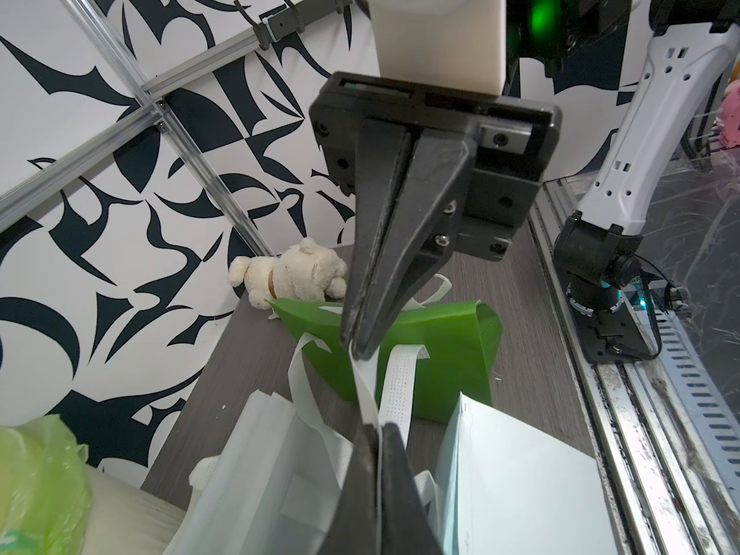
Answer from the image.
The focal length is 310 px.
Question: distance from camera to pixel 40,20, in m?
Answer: 0.524m

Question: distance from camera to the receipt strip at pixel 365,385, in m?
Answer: 0.106m

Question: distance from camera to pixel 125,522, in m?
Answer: 0.288m

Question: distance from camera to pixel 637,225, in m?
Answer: 0.356m

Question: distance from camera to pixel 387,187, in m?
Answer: 0.114m

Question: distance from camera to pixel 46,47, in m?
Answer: 0.527m

